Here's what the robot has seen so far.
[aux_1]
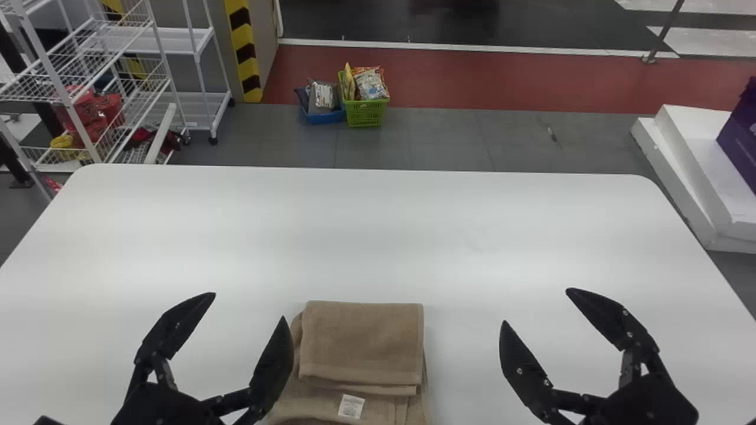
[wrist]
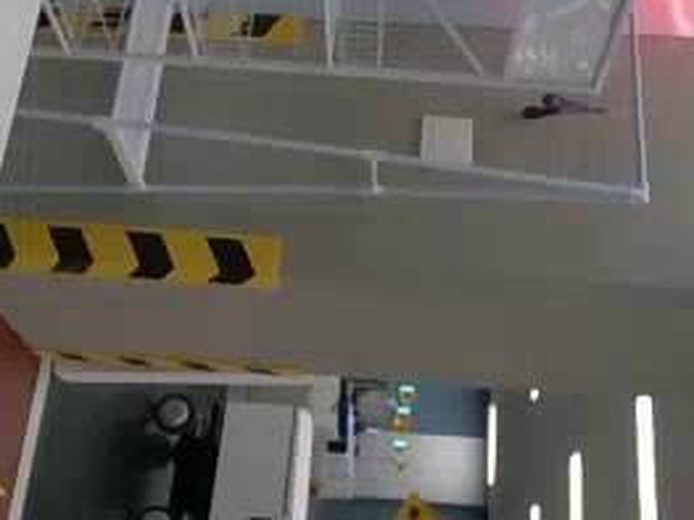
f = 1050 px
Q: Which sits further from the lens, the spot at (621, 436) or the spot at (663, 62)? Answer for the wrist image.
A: spot at (621, 436)
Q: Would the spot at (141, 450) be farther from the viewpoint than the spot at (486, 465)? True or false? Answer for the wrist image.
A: False.
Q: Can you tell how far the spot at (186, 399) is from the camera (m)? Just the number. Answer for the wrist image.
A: 4.81
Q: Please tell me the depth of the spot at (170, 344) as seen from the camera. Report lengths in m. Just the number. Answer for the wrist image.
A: 2.87
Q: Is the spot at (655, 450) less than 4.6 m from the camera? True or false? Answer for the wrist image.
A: False.
